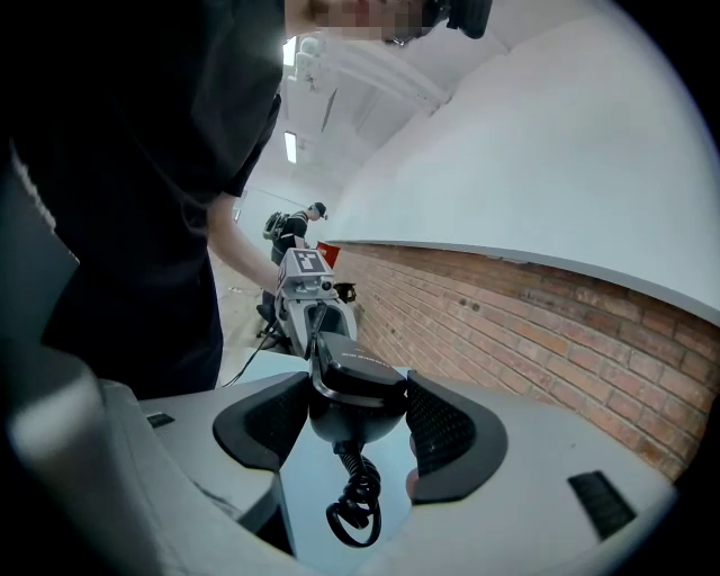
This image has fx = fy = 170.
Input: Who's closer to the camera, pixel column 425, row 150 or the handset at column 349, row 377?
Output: The handset at column 349, row 377 sits closer.
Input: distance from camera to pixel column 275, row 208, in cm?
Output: 368.1cm.
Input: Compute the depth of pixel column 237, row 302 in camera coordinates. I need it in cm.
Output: Close to 225.6cm.
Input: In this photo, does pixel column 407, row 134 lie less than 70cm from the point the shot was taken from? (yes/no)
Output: no
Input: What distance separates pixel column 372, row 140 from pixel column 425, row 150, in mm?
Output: It's about 1702mm.
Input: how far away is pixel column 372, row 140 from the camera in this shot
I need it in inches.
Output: About 84.2in.
